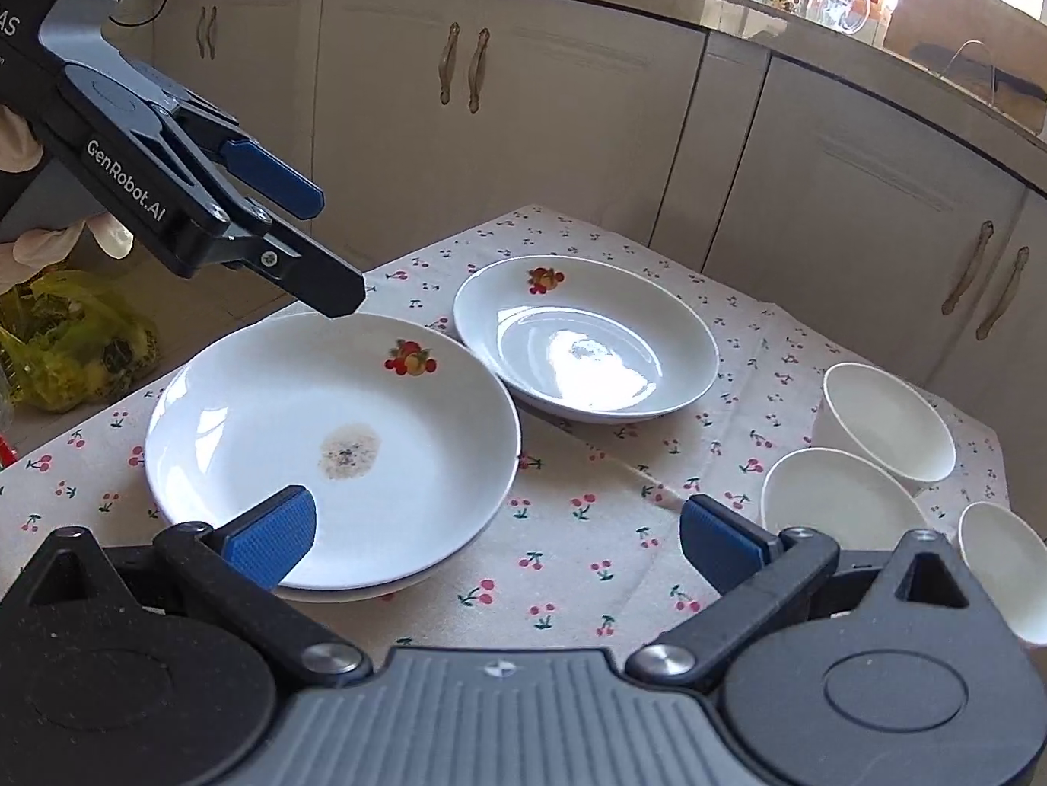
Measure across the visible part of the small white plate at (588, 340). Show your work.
Actual span ≈ 17.4 cm
Edge pixels: (453, 316), (716, 365)
Span in pixels = √((716 - 453)² + (365 - 316)²) = 268 px
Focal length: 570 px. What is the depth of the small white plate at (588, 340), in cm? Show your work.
Depth = focal length × actual span / span in pixels = 570 × 17.4 / 268 = 37.0 cm
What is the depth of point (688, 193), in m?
0.724
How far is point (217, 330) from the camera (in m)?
1.210
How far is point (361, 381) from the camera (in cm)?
32.1
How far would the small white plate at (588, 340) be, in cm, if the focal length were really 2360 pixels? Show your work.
Depth = focal length × actual span / span in pixels = 2360 × 17.4 / 268 = 153.2 cm
